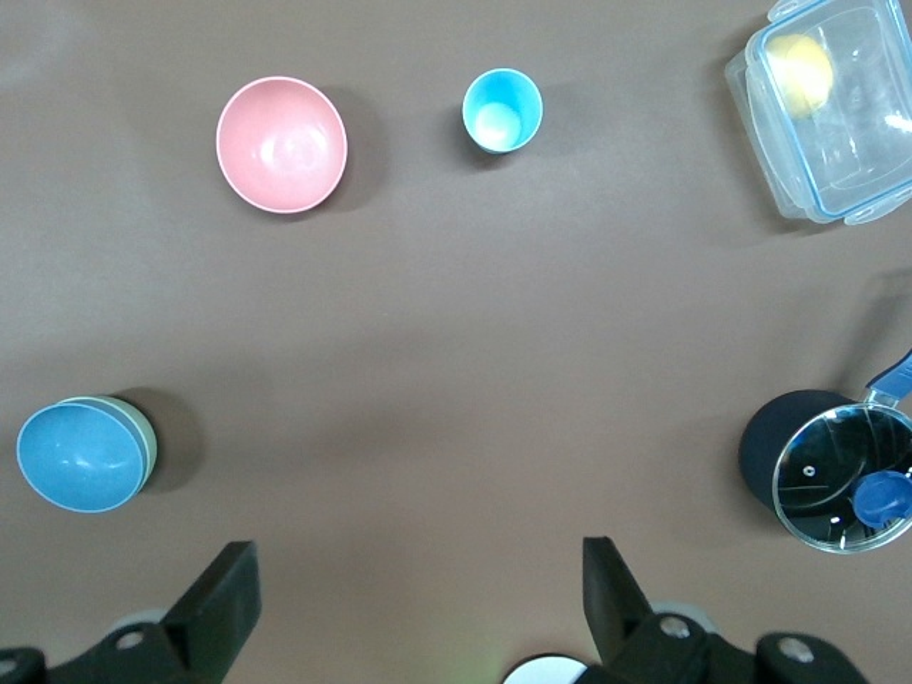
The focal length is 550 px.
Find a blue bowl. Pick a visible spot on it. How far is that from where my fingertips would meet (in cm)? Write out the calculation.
Where the fingertips would meet: pixel (423, 545), depth ≈ 16.4 cm
Blue bowl: pixel (80, 459), depth ≈ 65.6 cm
Ahead = object depth − fingertip depth = 65.6 − 16.4 = 49.2 cm
Right of the fingertips ≈ -44.4 cm
Down from the fingertips ≈ 7.9 cm
Total distance = √(ahead² + right² + down²) = √(49.2² + (-44.4)² + 7.9²) = 66.7 cm
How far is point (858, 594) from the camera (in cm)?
70.7
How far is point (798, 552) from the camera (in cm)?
69.6
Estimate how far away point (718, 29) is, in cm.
58.6
